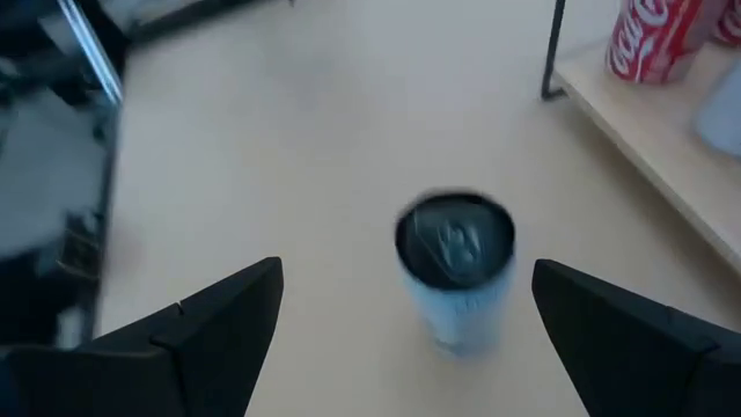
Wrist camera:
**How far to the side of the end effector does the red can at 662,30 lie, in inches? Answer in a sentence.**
For the fingers to line up with the red can at 662,30, the hand should shift 8.2 inches right.

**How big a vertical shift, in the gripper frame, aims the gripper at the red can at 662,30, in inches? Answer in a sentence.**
The gripper's vertical error to the red can at 662,30, expressed in its own frame, is 3.3 inches up.

